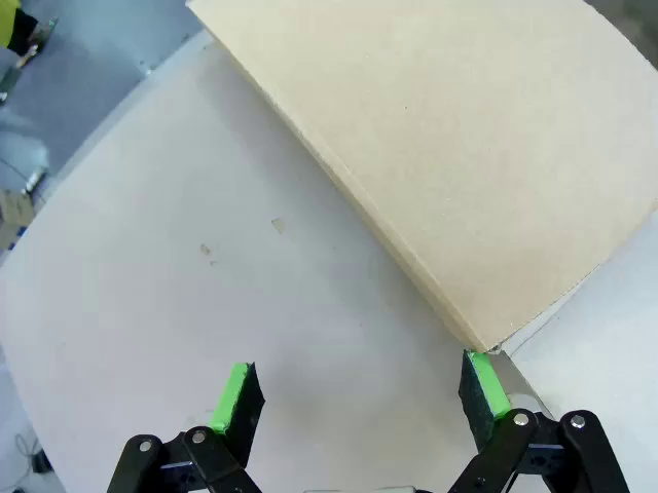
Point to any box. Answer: (443, 134)
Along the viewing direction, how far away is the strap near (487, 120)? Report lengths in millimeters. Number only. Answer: can't see any strap
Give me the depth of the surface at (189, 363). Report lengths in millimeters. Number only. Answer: 262
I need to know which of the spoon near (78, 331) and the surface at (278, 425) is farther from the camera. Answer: no spoon visible
